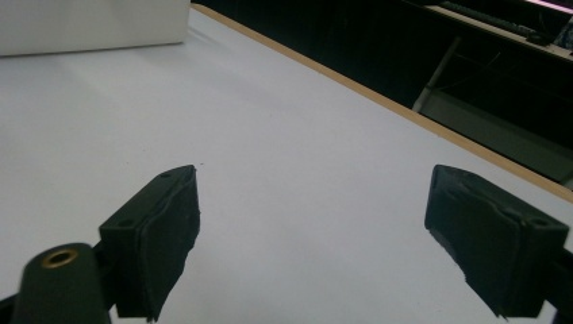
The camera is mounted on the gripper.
the bin @ x=88, y=23 to the table @ x=291, y=168 straight line - 266mm
the surface at x=334, y=282 to the surface at x=333, y=258 straight line - 18mm
the surface at x=430, y=18 to the surface at x=325, y=43 straight line - 625mm
